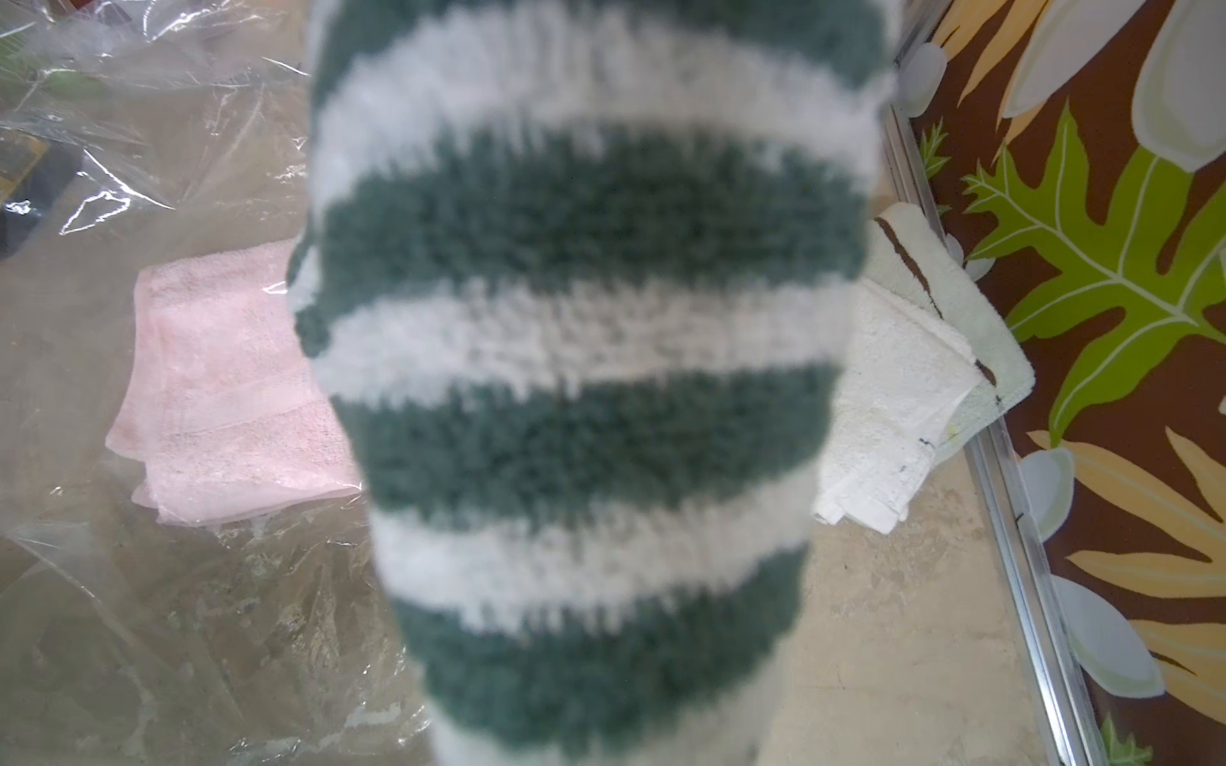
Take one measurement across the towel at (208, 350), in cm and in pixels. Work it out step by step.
True span ≈ 20.8 cm
Edges: (188, 259), (245, 517)
Span in pixels = √((245 - 188)² + (517 - 259)²) = 264 px
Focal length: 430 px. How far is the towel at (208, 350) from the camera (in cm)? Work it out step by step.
Depth = focal length × true span / span in pixels = 430 × 20.8 / 264 = 33.9 cm
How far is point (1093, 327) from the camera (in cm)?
31.1
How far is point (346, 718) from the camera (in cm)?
29.0
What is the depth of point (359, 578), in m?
0.313
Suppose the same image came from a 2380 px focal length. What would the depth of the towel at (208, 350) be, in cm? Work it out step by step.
Depth = focal length × true span / span in pixels = 2380 × 20.8 / 264 = 187.5 cm
